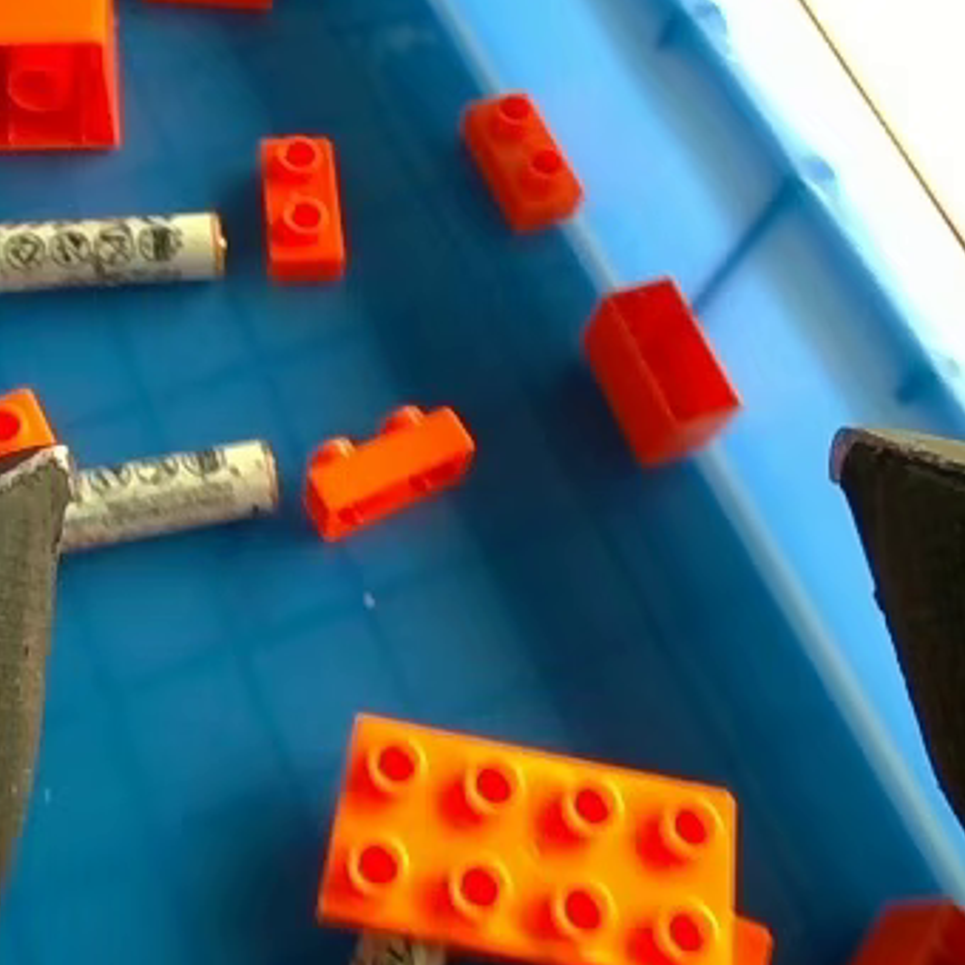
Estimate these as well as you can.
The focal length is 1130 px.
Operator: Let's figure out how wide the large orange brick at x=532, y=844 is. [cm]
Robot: Just about 2.9 cm.
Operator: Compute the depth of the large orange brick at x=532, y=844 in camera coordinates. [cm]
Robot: Approximately 16.3 cm.
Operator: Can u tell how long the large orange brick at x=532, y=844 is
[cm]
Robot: Estimated 5.9 cm.
